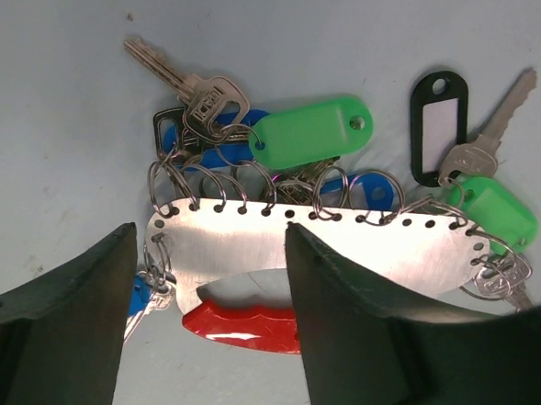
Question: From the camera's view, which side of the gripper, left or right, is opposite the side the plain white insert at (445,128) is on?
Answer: left

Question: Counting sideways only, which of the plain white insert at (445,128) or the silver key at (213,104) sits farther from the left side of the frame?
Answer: the plain white insert

